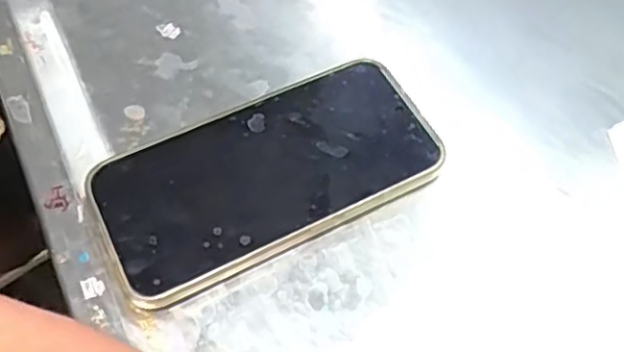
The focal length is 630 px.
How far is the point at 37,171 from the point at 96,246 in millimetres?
50

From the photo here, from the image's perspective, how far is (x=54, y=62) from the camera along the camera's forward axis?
335 mm

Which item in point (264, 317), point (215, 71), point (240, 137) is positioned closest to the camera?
point (264, 317)

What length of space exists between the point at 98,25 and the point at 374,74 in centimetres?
15.9

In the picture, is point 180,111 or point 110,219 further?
point 180,111

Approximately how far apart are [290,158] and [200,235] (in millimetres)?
56

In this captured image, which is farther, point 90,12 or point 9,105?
point 90,12

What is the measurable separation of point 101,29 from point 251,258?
6.64 inches

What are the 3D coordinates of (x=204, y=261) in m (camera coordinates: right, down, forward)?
(-0.046, 0.036, 0.269)

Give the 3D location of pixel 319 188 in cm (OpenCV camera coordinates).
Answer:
(0.3, 0.5, 28.9)

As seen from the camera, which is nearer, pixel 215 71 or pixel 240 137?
pixel 240 137

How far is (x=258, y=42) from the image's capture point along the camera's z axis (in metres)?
0.35

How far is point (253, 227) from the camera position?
0.915 ft

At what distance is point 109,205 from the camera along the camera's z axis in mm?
283

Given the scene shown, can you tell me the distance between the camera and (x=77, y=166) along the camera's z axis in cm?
30.1

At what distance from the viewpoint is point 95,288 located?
10.69 inches

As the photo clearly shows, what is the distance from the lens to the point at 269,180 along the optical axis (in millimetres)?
290

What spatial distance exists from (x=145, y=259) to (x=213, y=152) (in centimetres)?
6.0

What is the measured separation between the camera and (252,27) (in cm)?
35.6

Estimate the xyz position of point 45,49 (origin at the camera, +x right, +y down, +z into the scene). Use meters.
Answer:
(-0.142, -0.067, 0.338)

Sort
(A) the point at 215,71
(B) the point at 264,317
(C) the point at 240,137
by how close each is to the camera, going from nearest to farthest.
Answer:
(B) the point at 264,317
(C) the point at 240,137
(A) the point at 215,71

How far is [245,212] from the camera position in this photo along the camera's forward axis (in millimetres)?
282
